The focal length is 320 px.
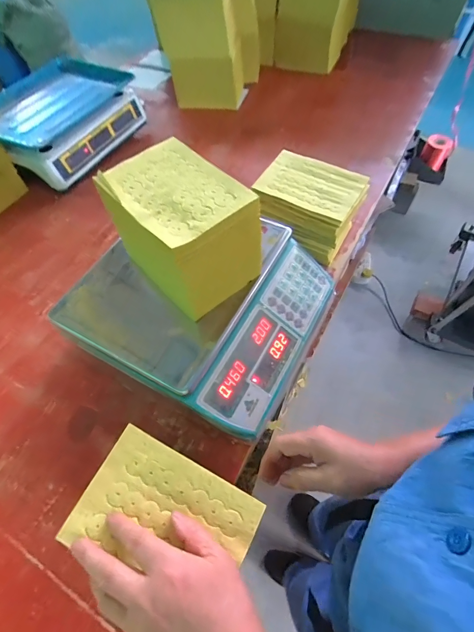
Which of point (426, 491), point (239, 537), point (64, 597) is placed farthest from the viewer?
point (64, 597)

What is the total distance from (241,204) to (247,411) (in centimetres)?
24.7

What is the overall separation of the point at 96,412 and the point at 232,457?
0.681ft

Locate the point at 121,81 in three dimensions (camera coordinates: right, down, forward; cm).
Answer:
(-27.2, -54.8, 77.6)

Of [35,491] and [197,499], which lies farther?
[35,491]

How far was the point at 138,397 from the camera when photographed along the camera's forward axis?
1.496 ft

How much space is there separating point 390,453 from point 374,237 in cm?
161.5

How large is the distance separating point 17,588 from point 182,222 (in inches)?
17.83

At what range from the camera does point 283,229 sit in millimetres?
484

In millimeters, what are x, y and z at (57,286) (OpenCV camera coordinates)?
(-328, -52, 580)

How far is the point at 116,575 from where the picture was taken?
0.24 metres

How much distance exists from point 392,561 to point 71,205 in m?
0.77

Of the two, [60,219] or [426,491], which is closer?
[426,491]

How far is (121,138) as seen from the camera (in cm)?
76.6

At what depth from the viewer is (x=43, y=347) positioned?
1.632 feet

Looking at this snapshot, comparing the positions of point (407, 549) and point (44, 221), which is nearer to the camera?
point (407, 549)

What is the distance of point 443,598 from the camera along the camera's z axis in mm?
168

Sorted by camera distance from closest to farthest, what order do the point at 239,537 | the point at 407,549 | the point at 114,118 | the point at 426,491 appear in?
1. the point at 407,549
2. the point at 426,491
3. the point at 239,537
4. the point at 114,118

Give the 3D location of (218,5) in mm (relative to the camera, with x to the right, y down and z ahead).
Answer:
(-37, -619, 672)

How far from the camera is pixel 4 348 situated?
50.5 centimetres

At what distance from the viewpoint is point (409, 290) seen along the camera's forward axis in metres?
1.75

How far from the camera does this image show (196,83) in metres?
0.83

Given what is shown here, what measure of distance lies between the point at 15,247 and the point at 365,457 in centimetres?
70.9
